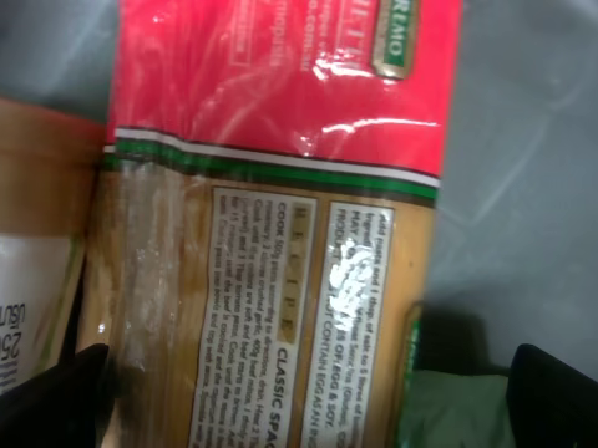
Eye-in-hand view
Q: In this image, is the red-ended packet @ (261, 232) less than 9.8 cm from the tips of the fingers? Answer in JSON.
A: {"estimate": true}
